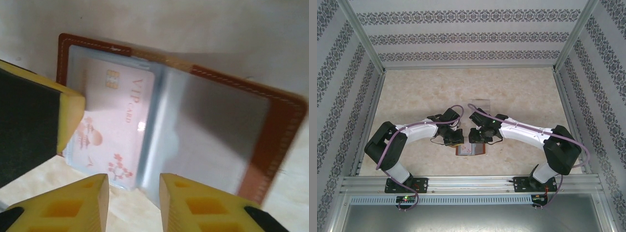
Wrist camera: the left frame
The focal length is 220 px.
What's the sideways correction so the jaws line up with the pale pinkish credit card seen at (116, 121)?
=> left 12 mm
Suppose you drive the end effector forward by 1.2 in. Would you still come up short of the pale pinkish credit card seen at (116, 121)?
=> yes
